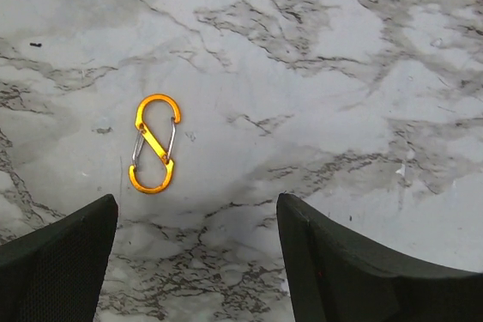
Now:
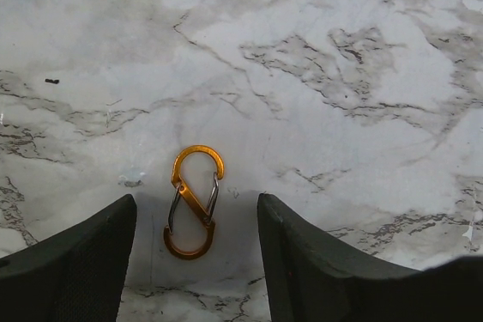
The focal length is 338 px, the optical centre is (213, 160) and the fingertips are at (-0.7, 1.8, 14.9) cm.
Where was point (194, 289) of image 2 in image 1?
[157, 222]
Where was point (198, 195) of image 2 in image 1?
[159, 137]
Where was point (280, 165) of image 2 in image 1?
[231, 112]
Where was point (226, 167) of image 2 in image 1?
[183, 114]
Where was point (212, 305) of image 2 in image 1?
[173, 236]
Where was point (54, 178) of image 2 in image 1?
[37, 126]
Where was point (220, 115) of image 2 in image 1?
[178, 70]
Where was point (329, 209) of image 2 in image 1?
[275, 149]
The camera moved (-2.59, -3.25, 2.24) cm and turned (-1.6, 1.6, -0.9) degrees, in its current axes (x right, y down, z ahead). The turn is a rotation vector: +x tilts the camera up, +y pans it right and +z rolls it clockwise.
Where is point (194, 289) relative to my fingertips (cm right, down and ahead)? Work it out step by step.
In image 1: (157, 222)
Lens distortion: small
Corrected for the turn = (157, 222) rotated by (1.6, -1.6, 0.9) degrees = (147, 212)
Disparity in y = 212 - 289 = -77 px
Pixels from centre = 212 - 160 = 52 px
Depth = (focal length * move down - pixels from centre * move ahead) / disparity = (338 * (-3.25) - 52 * 2.24) / (-77) = (-1098.5 - 116.48) / (-77) = -1214.98 / (-77) = 15.8 cm
Right of the camera = (x - centre x) * depth / focal length = (194 - 213) * 15.8 / 338 = -0.9 cm
Down from the camera = (y - centre y) * depth / focal length = (289 - 160) * 15.8 / 338 = 6.0 cm
From the fingertips = (right, down, depth) - fingertips = (-0.9, 6.0, 15.8) - (-0.7, 1.8, 14.9) = (-0.2, 4.2, 0.9) cm
Between the fingers? no
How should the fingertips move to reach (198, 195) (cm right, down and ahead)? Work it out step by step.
In image 1: (159, 137)
Lens distortion: small
Corrected for the turn = (159, 137) rotated by (1.6, -1.6, 0.9) degrees = (150, 126)
Disparity in y = 126 - 195 = -69 px
Pixels from centre = 126 - 160 = -34 px
Depth = (focal length * move down - pixels from centre * move ahead) / disparity = (338 * (-3.25) - (-34) * 2.24) / (-69) = (-1098.5 - (-76.16)) / (-69) = -1022.34 / (-69) = 14.8 cm
Right of the camera = (x - centre x) * depth / focal length = (198 - 213) * 14.8 / 338 = -0.7 cm
Down from the camera = (y - centre y) * depth / focal length = (195 - 160) * 14.8 / 338 = 1.5 cm
From the fingertips = (right, down, depth) - fingertips = (-0.7, 1.5, 14.8) - (-0.7, 1.8, 14.9) = (0.0, -0.3, -0.1) cm
Between the fingers? yes
